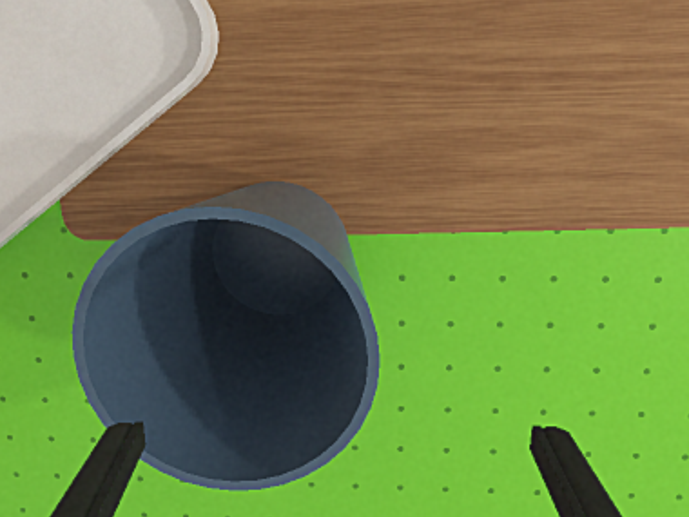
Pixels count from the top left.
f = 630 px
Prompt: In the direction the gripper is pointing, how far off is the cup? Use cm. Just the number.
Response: 11.6

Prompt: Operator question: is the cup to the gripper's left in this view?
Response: yes

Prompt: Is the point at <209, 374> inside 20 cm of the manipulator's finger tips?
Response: yes

